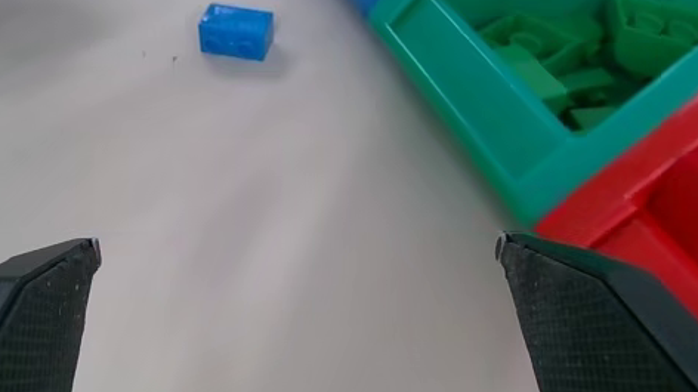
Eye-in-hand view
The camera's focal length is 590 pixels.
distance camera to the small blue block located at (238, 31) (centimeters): 26.2
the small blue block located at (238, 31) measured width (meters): 0.021
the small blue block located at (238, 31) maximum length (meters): 0.034
